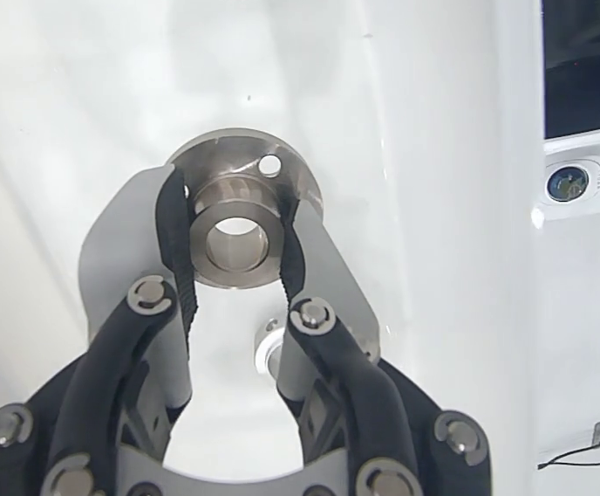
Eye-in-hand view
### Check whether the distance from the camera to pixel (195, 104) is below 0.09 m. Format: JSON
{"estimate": false}

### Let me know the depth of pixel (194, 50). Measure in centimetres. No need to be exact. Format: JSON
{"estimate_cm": 16}

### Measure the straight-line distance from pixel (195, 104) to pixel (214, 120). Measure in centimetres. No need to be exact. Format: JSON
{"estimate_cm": 1}

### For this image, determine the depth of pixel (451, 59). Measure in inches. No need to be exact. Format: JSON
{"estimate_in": 7}

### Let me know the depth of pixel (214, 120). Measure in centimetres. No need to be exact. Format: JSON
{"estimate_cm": 18}

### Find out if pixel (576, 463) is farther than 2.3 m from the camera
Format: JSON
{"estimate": false}

